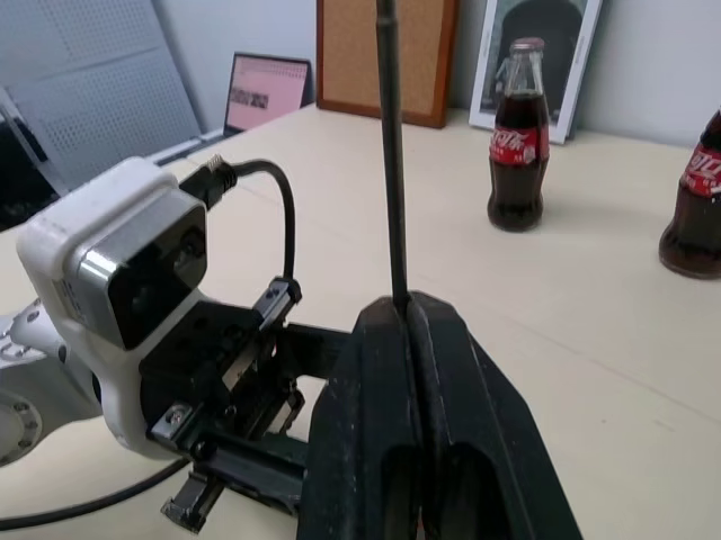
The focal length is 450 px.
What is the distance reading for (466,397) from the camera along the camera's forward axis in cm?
6.4

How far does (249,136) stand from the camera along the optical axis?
77.1 cm

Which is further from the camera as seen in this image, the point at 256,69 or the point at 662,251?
the point at 256,69

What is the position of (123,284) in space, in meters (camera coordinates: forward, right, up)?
(0.120, -0.063, -0.004)

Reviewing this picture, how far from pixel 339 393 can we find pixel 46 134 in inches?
58.03

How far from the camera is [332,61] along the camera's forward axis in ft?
2.526

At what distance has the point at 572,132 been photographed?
0.616 m

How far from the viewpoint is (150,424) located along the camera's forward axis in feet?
0.520

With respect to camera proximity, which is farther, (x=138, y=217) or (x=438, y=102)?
(x=438, y=102)

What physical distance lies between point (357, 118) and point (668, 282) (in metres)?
0.543

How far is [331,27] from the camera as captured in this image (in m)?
0.749

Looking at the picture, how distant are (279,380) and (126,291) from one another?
0.248ft

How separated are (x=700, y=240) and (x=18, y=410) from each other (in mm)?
473

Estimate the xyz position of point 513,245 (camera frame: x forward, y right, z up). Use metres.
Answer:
(0.440, 0.156, 0.025)

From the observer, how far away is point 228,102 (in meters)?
1.126

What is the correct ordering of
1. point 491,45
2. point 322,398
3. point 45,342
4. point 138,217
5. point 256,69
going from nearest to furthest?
point 322,398
point 138,217
point 45,342
point 491,45
point 256,69

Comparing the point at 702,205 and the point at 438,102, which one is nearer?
the point at 702,205

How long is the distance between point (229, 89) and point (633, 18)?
35.09 inches

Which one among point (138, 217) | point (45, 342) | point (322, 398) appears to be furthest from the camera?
point (45, 342)

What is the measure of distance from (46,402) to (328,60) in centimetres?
72.6

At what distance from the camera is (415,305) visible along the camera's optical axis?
8.7 centimetres

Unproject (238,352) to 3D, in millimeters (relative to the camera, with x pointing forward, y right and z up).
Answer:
(151, -40, -28)

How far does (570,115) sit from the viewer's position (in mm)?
577
